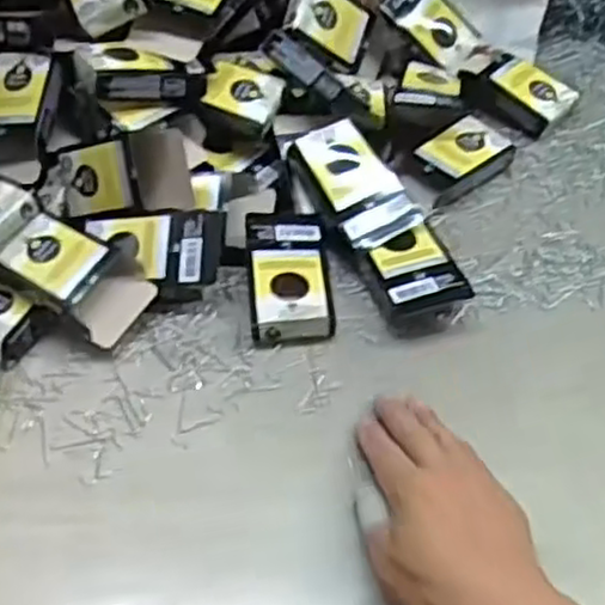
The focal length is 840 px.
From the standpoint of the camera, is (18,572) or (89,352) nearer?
(18,572)

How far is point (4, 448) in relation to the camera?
50.3 cm

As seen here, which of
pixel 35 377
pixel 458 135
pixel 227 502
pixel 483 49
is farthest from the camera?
pixel 483 49

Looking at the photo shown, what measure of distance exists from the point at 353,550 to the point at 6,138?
0.38 m

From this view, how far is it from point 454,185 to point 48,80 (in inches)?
12.04

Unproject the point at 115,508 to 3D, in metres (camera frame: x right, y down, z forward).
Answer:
(-0.108, 0.118, 0.473)

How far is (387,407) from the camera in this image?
1.653 ft

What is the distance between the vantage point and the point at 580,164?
66.8cm

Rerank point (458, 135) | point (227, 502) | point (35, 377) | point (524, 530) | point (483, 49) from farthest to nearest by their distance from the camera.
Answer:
point (483, 49) > point (458, 135) > point (35, 377) > point (227, 502) > point (524, 530)

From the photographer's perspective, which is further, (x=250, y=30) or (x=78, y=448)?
(x=250, y=30)

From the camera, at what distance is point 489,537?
40.3 centimetres

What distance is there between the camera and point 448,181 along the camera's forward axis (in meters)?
0.64

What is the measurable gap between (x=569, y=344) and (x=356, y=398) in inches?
5.86

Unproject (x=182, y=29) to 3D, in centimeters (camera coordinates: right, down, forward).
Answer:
(-8.9, -20.2, 63.0)

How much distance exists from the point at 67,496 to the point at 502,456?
265 millimetres

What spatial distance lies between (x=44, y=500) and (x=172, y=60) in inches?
13.00

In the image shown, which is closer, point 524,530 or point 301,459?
point 524,530

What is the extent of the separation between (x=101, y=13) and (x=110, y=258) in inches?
7.52

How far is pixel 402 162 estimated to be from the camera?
2.152ft

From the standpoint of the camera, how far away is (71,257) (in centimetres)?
55.1

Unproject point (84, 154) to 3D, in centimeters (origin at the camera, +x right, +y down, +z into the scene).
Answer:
(-15.5, -10.5, 59.7)

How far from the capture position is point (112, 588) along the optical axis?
1.446 ft

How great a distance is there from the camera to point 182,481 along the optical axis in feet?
1.59
